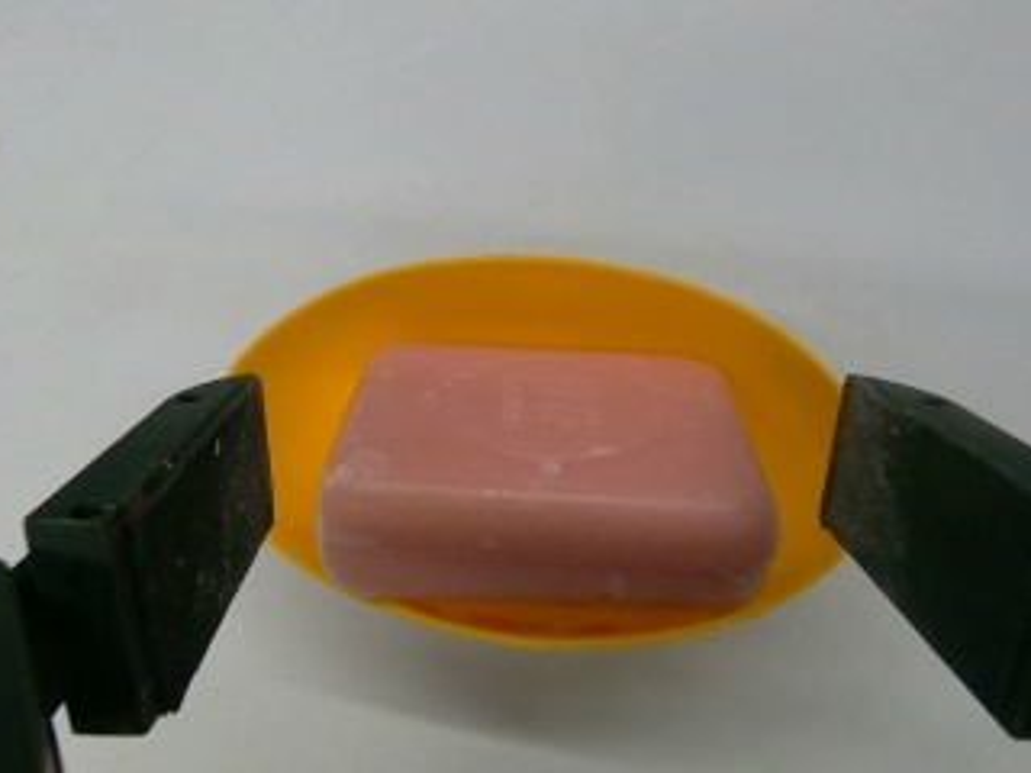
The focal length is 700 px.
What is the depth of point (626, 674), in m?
0.17
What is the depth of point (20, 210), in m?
0.24
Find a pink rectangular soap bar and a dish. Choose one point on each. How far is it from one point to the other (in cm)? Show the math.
Pink rectangular soap bar: pixel (549, 471), depth: about 11.3 cm
Dish: pixel (536, 323), depth: about 15.1 cm
Gap across the image: about 2.7 cm
Depth gap = 15.1 - 11.3 = 3.8 cm
Distance = sqrt(gap across the image^2 + depth gap^2) = sqrt(2.7^2 + 3.8^2) = 4.7 cm
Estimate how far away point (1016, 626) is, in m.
0.07
